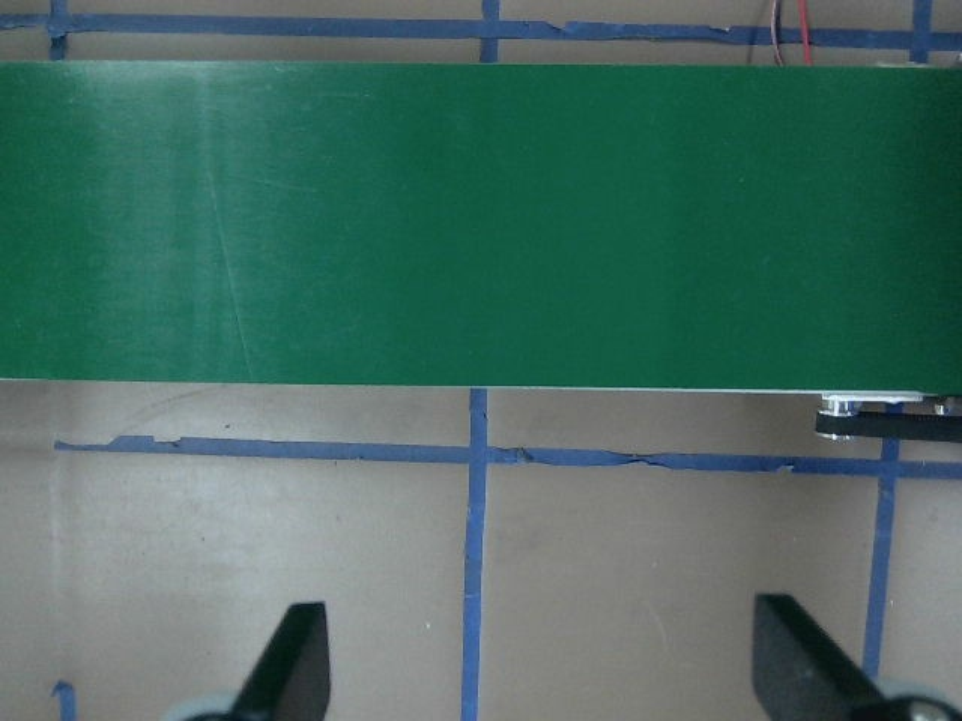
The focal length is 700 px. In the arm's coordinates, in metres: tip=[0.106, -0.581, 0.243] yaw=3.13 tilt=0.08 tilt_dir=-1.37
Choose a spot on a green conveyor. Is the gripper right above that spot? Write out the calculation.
Green conveyor: at (595, 226)
Where the gripper would land: (514, 446)
Gap right in the image ~ 0.040 m
Gap up in the image ~ 0.114 m
Image right, in the arm's axes = (cos(yaw), sin(yaw)) = (cos(3.13), sin(3.13)) = (-1.000, 0.012)
Image up, in the arm's axes = (-sin(yaw), cos(yaw)) = (-0.012, -1.000)
Move = gap right * image right + gap up * image up = 0.040 * (-1.000, 0.012) + 0.114 * (-0.012, -1.000) = (-0.041, -0.114) m
Goal = tip + move = (0.106, -0.581) + (-0.041, -0.114) = (0.065, -0.695) m
Length of the move = sqrt((-0.041)**2 + (-0.114)**2) = 0.121 m
Lined up (within 0.02 m)? 0.121 >= 0.02, so no
